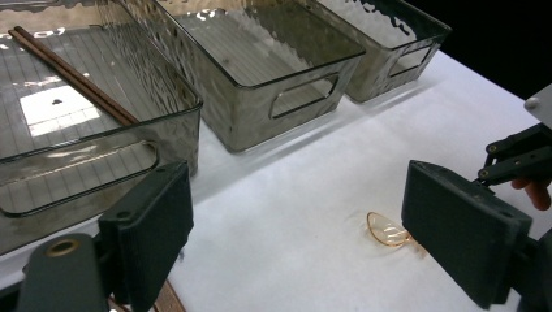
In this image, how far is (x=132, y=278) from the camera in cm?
6.5

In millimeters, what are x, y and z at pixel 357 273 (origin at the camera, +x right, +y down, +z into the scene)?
(61, 88, 210)

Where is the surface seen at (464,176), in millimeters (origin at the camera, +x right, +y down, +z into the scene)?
(205, 21, 306)

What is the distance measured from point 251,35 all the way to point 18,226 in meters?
0.341

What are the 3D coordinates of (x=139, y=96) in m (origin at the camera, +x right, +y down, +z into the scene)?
(-0.135, -0.060, 0.280)

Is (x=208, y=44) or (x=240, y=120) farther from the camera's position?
(x=208, y=44)

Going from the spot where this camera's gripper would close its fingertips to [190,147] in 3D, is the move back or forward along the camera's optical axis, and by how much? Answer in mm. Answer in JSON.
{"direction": "forward", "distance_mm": 91}

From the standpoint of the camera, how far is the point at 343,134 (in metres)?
0.309

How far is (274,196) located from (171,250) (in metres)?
0.160

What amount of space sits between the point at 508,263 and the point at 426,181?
2.8cm

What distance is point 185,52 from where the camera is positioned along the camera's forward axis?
24.9 cm

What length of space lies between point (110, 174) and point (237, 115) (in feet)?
0.359

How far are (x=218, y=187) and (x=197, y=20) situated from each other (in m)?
0.284

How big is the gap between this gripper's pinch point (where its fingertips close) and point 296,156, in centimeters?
16.1

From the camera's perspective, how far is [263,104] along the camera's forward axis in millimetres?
228

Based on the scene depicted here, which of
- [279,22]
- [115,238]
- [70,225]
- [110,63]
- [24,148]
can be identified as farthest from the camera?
[279,22]

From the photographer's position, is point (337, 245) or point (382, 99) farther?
point (382, 99)

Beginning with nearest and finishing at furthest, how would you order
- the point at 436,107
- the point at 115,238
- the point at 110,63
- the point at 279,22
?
the point at 115,238 → the point at 110,63 → the point at 279,22 → the point at 436,107

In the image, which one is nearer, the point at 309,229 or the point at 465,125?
the point at 309,229

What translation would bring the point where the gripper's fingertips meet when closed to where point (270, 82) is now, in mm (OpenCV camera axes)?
(-14, -64, 101)

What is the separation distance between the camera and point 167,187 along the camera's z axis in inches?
3.12

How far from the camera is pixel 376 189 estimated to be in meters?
0.268

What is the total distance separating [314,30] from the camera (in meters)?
0.317

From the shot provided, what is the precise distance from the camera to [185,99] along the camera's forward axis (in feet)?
0.670

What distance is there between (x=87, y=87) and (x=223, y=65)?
0.144 meters

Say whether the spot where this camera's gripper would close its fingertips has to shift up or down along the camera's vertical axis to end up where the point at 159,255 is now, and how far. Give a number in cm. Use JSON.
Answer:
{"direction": "down", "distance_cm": 1.9}

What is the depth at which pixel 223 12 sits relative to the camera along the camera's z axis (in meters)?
0.431
